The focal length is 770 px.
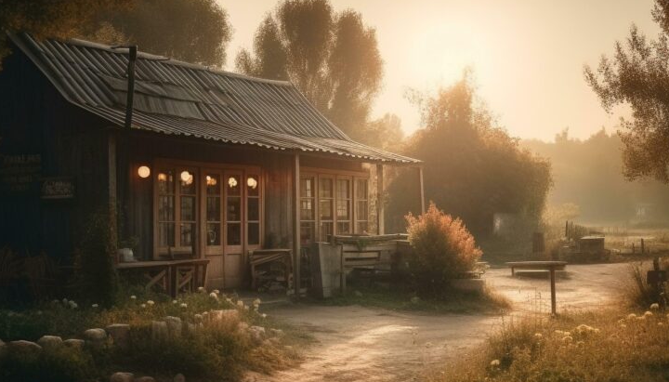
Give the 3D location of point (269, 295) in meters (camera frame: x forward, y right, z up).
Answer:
(15.81, -1.33, -2.14)

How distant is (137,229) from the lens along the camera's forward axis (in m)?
14.5

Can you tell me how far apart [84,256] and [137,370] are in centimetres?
334

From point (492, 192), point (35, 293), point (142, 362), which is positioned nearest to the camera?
point (142, 362)

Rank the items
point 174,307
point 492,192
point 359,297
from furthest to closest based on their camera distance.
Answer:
point 492,192 > point 359,297 > point 174,307

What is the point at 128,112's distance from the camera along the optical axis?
42.4 ft

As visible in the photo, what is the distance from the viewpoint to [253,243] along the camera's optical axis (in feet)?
55.6

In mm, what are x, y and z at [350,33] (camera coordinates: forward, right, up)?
(47895, 1013, 9698)

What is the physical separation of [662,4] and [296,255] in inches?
485

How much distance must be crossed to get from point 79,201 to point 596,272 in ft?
52.5

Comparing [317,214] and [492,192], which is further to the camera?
[492,192]

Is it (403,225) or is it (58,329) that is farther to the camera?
(403,225)

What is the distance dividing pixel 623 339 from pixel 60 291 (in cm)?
913

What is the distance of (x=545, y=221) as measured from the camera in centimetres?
3765

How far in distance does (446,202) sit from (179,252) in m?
22.1

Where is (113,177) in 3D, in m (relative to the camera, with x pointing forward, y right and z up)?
(12.94, -3.68, 0.21)

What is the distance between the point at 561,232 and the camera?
37518 millimetres

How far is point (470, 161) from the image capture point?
3590 centimetres

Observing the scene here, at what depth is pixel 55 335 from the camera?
28.2 ft

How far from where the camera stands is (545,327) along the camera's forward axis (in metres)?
9.71

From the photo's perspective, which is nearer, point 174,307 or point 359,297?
point 174,307

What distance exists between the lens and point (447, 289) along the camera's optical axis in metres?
16.0

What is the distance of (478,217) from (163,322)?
27534mm
